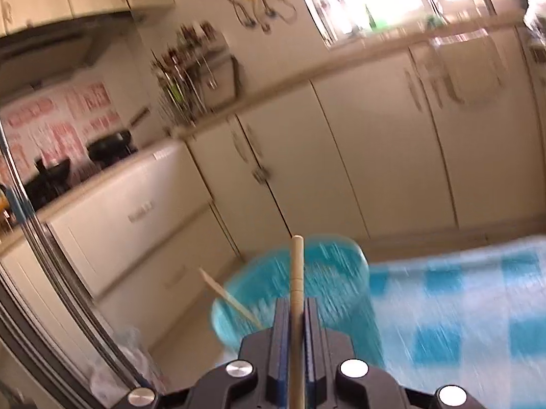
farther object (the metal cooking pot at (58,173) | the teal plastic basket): The metal cooking pot.
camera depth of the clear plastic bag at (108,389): 686 mm.
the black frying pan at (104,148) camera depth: 1298 mm.
